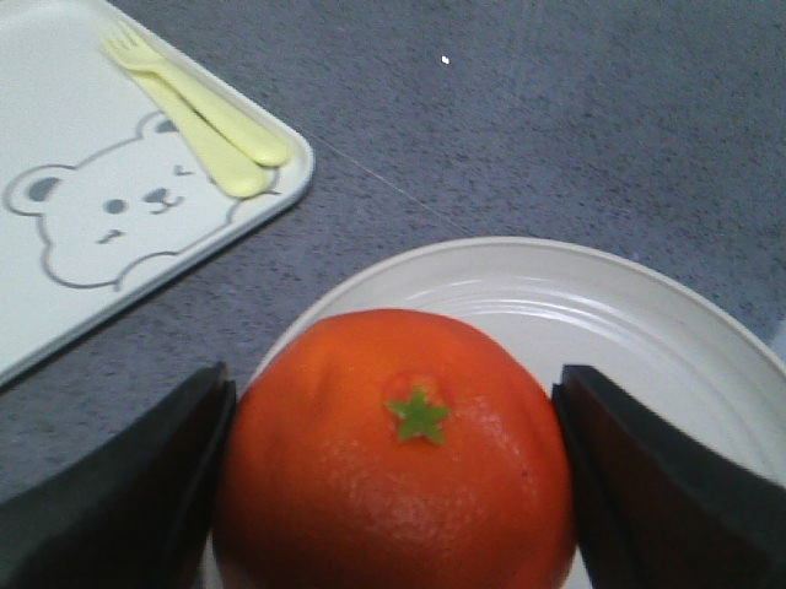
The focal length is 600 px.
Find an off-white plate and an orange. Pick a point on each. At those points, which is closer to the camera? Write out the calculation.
Off-white plate: at (560, 303), depth ≈ 24.4 cm
Orange: at (397, 460), depth ≈ 8.3 cm
Comparison: 8.3 < 24.4
Closer to the camera: orange
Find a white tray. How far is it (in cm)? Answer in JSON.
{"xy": [89, 141], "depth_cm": 30.9}
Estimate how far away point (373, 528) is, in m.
0.080
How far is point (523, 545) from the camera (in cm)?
8.5
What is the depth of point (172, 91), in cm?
33.0
